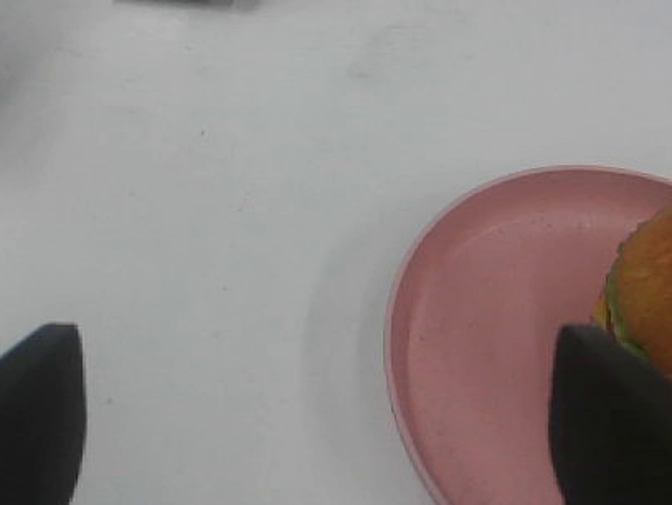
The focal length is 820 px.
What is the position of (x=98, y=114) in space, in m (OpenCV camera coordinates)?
(-0.135, -0.078, 0.462)

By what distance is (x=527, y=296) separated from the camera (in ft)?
1.241

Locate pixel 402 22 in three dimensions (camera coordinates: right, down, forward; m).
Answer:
(0.042, -0.145, 0.509)

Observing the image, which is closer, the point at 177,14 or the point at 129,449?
the point at 129,449

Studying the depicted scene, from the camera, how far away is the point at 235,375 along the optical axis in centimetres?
36.8

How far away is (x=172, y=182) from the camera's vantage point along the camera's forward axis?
1.417ft

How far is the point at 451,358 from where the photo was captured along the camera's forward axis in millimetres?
360

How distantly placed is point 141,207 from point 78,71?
0.383ft

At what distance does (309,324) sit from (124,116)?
0.568 ft

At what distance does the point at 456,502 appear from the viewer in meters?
0.326

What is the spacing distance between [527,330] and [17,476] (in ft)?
0.977

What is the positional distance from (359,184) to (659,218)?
0.172 m

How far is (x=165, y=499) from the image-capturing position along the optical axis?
0.337 metres

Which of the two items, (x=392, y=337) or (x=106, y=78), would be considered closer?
(x=392, y=337)

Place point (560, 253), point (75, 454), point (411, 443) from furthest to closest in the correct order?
1. point (560, 253)
2. point (411, 443)
3. point (75, 454)

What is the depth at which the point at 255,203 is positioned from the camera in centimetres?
42.4

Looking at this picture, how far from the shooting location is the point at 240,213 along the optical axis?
0.419 m

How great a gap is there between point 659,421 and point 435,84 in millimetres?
400

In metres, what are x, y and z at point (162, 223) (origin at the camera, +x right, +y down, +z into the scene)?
(-0.088, -0.015, 0.416)

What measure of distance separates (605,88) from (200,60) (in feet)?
0.786

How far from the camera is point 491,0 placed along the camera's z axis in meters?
0.522

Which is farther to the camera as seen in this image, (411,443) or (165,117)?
(165,117)

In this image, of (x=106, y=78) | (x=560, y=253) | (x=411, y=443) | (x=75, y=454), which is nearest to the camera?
(x=75, y=454)
